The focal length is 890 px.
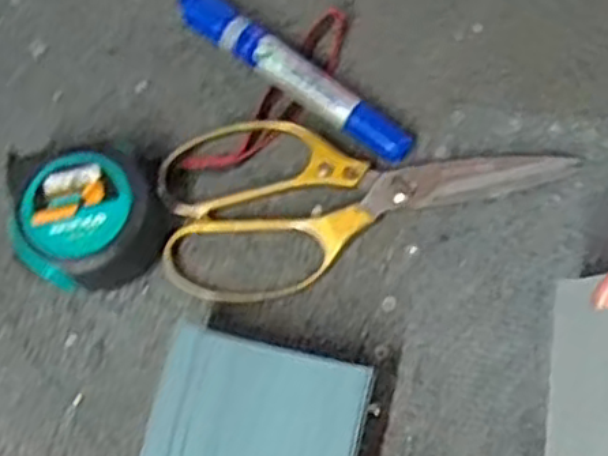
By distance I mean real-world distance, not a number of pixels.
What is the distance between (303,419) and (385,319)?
0.235ft

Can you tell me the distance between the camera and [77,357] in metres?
0.420

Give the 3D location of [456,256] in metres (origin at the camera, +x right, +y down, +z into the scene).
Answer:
(0.072, 0.014, 0.416)

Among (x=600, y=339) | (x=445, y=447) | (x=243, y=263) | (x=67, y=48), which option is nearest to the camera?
(x=600, y=339)

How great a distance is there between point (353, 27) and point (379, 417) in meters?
0.199

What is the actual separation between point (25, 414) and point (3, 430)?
0.039ft

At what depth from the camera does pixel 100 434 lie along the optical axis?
16.06 inches

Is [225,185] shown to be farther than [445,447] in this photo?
Yes

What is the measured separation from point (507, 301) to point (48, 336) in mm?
216

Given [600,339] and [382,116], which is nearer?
[600,339]

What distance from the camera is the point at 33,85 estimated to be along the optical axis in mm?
469

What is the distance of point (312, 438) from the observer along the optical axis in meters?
0.358

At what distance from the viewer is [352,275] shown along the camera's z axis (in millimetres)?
416

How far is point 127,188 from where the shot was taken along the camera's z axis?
15.76 inches

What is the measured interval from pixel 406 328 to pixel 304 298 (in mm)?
50

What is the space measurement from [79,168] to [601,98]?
254 millimetres

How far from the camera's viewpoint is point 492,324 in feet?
1.326

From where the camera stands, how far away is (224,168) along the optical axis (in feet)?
1.444

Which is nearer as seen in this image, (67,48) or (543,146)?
(543,146)

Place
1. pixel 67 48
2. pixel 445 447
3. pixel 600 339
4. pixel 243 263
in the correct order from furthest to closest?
pixel 67 48, pixel 243 263, pixel 445 447, pixel 600 339

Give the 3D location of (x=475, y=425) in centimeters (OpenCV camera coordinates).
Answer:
(7.7, 8.9, 39.0)

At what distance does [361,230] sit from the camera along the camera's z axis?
0.419m

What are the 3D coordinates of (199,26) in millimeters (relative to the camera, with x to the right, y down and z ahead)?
(-52, -102, 456)
